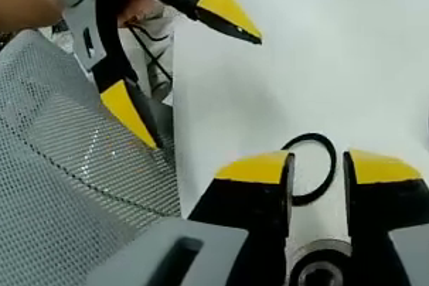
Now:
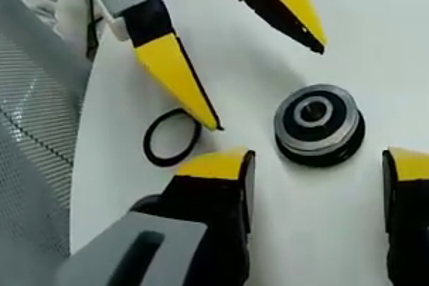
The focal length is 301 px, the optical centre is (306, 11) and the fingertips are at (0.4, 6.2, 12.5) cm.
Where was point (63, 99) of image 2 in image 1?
[132, 146]
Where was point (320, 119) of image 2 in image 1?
out of view
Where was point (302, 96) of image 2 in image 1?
out of view
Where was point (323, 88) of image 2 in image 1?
out of view
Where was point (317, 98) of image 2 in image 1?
out of view
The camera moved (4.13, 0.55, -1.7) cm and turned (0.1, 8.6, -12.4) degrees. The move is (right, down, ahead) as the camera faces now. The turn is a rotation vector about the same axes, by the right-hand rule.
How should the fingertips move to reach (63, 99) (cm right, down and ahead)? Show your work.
Match in image 1: (132, 146)
Lens distortion: too large to triangulate
Depth ≈ 21.3 cm
Right of the camera ≈ -23.9 cm
Down from the camera ≈ 8.7 cm
From the fingertips = (right, down, depth) - fingertips = (-23.9, 8.7, 21.3) - (0.4, 6.2, 12.5) = (-24.3, 2.5, 8.8) cm
Between the fingers? no
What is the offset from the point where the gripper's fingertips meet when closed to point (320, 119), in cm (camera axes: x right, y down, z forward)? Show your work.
Match in image 1: out of view, so can't triangulate
Depth ≈ 13.4 cm
Right of the camera ≈ 0.7 cm
Down from the camera ≈ 5.0 cm
From the fingertips = (right, down, depth) - fingertips = (0.7, 5.0, 13.4) - (0.4, 6.2, 12.5) = (0.3, -1.2, 0.9) cm
Between the fingers? maybe
